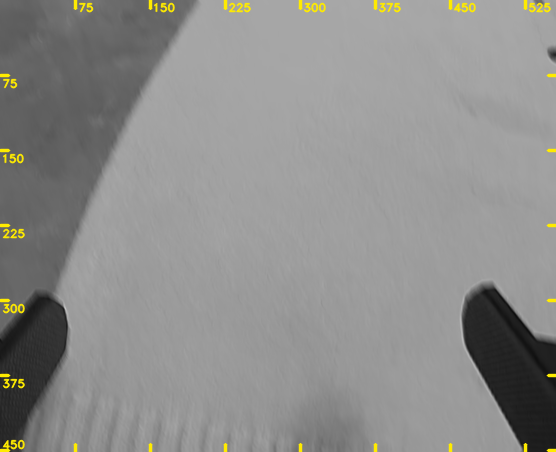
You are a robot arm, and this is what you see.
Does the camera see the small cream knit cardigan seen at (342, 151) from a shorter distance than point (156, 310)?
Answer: No
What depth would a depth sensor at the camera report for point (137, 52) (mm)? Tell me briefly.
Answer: Around 228mm.
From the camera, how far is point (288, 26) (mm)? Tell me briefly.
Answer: 245mm from the camera.
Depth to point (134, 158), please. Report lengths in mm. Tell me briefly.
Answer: About 181mm.
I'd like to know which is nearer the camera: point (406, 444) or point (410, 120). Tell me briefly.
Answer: Looks like point (406, 444).
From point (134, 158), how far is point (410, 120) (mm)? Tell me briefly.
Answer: Just about 135mm.
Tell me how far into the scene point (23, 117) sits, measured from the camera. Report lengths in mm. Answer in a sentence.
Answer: It's about 192mm away.
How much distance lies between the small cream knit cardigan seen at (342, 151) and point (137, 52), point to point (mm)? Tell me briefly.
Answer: Roughly 116mm in a straight line.
